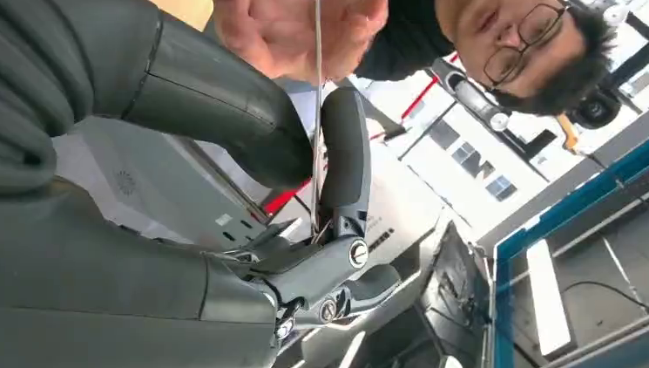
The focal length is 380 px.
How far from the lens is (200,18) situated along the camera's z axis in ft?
2.040

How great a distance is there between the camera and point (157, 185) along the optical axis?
4.218ft

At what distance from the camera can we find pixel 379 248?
5553 mm

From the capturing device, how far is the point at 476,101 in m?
1.810

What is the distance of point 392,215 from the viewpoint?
5.402m
